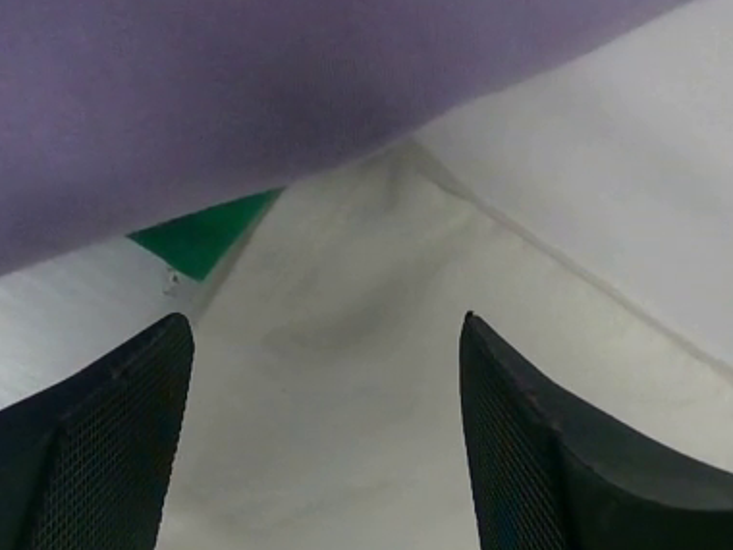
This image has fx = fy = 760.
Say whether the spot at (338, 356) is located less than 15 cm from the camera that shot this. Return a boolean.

False

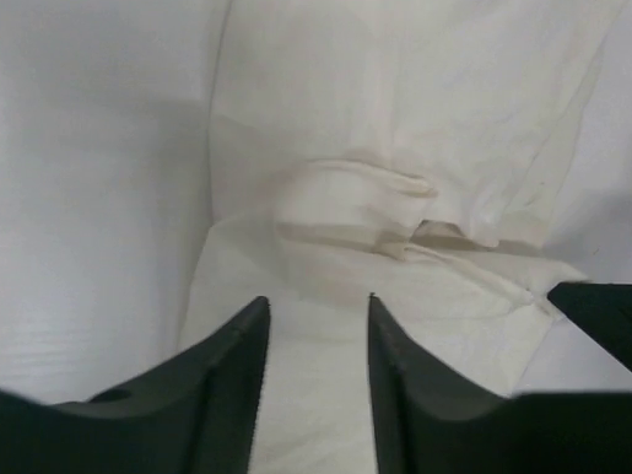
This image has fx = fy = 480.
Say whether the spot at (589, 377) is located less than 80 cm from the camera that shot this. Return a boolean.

True

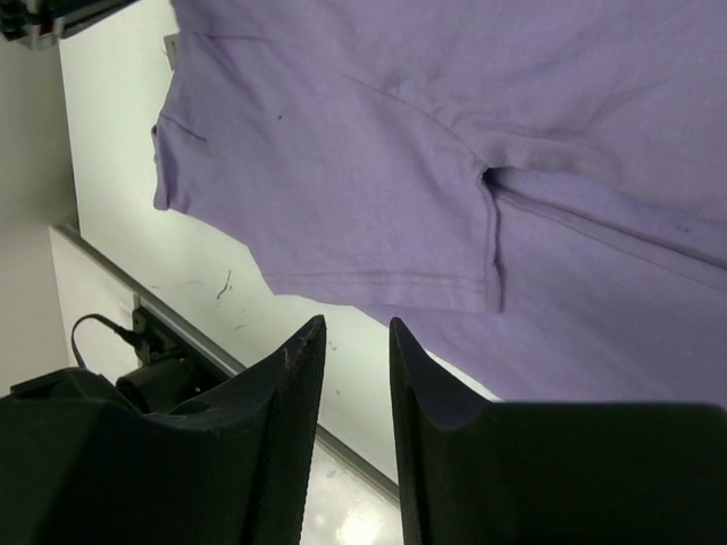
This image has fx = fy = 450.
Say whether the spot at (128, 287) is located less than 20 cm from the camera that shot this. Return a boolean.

False

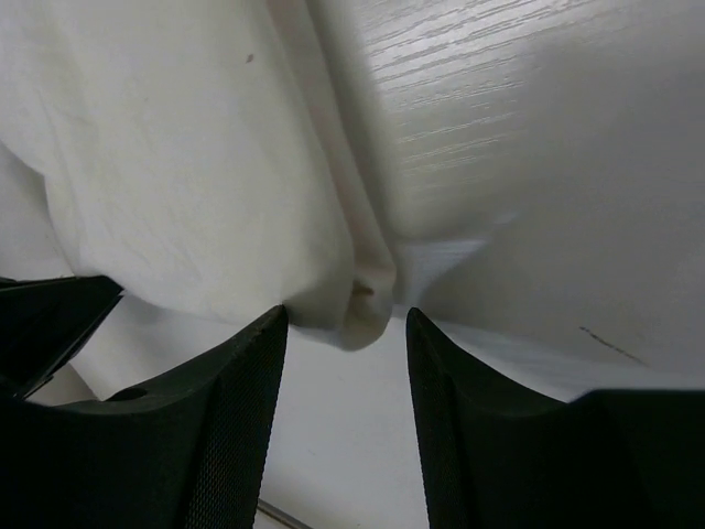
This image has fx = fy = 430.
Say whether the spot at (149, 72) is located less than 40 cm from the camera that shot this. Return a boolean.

True

